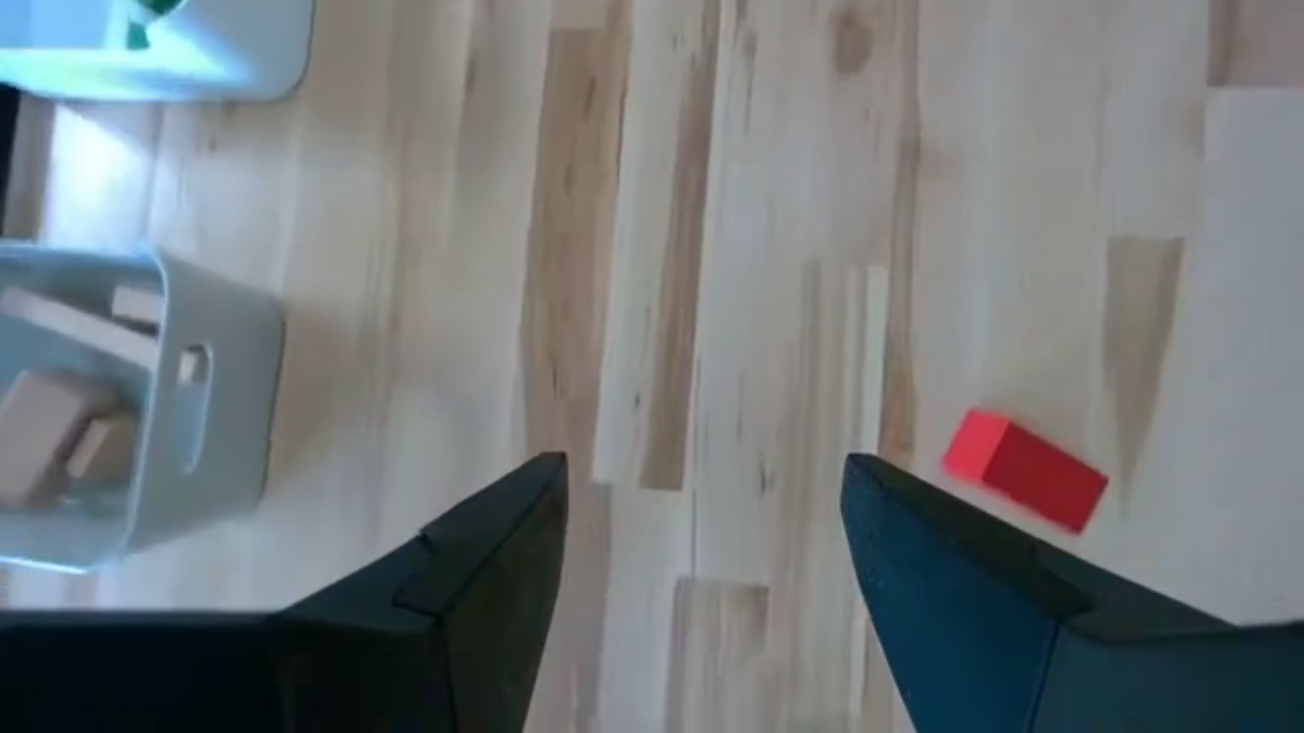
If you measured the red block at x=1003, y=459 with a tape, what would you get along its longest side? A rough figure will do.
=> Approximately 7 centimetres.
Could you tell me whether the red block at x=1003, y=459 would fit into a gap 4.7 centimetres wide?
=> Yep.
